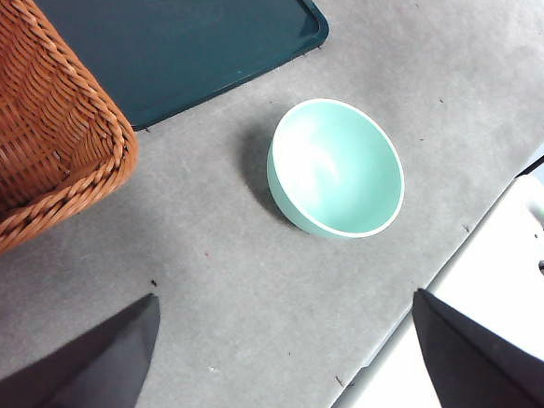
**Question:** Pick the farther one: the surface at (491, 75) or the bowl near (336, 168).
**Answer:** The surface at (491, 75)

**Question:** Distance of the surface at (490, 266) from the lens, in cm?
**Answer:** Roughly 43.3 centimetres

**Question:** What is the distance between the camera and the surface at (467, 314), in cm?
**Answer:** Roughly 40.0 centimetres

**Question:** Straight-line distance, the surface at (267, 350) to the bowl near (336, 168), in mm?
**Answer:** Roughly 179 millimetres

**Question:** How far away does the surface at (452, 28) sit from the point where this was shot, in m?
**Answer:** Roughly 0.565 metres

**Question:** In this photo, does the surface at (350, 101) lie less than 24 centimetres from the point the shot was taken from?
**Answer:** No

